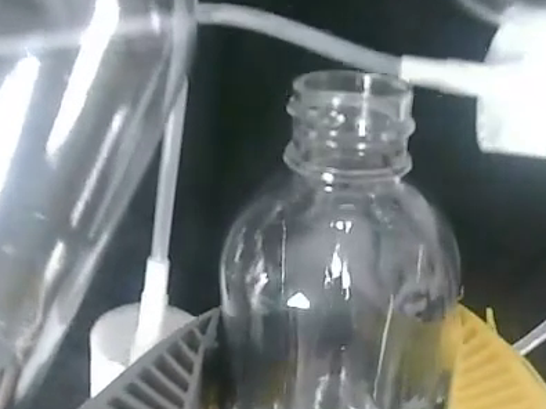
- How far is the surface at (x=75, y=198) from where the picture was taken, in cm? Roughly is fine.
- 14cm
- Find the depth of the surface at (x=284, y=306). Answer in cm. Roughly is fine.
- 10cm
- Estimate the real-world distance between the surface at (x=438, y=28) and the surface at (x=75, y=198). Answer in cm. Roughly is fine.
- 8cm
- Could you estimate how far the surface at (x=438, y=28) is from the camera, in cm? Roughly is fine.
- 12cm
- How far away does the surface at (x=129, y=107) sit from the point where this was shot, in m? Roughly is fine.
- 0.13m
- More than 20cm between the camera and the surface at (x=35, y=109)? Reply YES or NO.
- NO
